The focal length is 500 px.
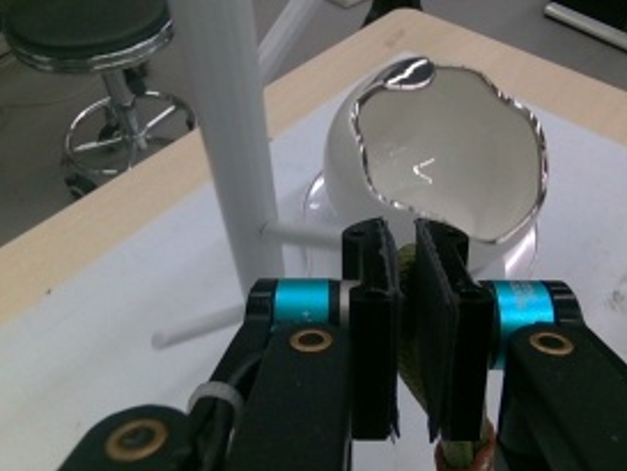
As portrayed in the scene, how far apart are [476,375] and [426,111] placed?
0.277 metres

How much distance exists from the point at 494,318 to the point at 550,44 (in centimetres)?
202.7

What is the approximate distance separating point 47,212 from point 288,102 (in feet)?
3.313

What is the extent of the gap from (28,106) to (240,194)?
166.3cm

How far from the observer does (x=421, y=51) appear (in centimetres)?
55.1

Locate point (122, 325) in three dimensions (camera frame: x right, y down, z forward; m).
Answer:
(-0.117, 0.056, 0.318)

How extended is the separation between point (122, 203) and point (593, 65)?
1.799 metres

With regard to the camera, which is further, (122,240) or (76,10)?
(76,10)

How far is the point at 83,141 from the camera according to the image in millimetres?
1417

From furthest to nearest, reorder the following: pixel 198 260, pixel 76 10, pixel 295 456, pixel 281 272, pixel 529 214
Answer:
pixel 76 10
pixel 198 260
pixel 529 214
pixel 281 272
pixel 295 456

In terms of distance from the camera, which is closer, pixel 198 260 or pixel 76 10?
pixel 198 260

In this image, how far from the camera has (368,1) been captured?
199.3cm

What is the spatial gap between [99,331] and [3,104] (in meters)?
1.553

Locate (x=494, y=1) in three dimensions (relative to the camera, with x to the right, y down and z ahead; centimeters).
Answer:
(74.8, -96.4, 199.5)

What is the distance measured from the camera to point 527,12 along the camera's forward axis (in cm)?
193.5

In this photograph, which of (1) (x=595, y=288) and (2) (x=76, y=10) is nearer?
(1) (x=595, y=288)

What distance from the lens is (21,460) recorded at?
0.884 feet

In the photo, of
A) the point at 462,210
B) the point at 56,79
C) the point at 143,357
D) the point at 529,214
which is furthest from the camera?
the point at 56,79

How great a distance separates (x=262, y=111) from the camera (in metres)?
0.150

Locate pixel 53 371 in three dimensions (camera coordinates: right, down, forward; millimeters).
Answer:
(-150, 79, 300)

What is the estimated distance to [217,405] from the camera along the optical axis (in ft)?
0.210

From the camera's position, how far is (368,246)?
0.097 m

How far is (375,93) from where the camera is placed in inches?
10.84
